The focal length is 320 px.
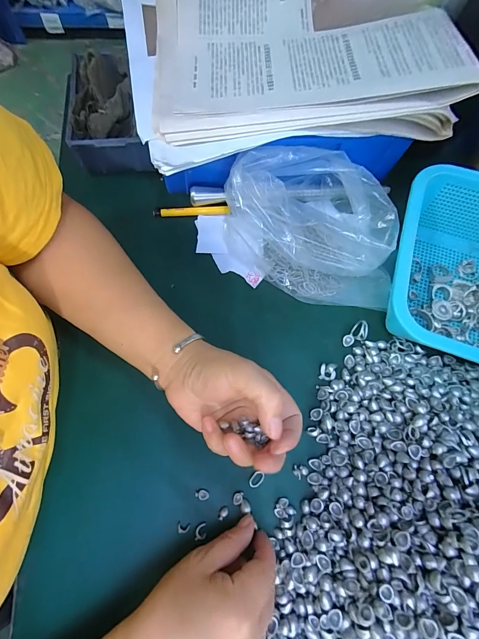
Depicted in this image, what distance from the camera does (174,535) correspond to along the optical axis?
270mm

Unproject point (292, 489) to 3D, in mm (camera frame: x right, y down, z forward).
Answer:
(46, 154, 293)

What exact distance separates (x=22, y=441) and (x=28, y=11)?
239.2cm

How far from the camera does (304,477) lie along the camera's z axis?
0.977ft

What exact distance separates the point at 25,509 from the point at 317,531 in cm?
22.7

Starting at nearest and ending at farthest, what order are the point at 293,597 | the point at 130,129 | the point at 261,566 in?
the point at 261,566
the point at 293,597
the point at 130,129

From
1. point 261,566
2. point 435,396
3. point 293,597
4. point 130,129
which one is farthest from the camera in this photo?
point 130,129

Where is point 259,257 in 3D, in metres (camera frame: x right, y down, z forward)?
(0.020, -0.070, 0.359)

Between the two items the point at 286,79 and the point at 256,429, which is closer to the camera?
the point at 256,429

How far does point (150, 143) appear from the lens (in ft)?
0.935

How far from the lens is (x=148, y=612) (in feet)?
0.690

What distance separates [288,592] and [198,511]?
95 mm

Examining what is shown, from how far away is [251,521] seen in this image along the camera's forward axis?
27.1 centimetres

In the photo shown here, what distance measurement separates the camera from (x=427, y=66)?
28.1 centimetres

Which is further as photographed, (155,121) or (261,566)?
(155,121)

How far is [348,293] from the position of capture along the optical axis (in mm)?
358

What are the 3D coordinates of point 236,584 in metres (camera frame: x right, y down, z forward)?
(-0.004, 0.181, 0.219)

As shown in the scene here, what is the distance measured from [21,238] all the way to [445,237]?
427 millimetres

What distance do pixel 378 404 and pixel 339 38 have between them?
0.353 metres

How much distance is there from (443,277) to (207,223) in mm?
270

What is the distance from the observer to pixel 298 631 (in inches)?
10.12

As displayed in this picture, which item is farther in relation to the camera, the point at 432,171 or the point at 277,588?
the point at 432,171

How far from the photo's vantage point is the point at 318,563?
26.5 centimetres
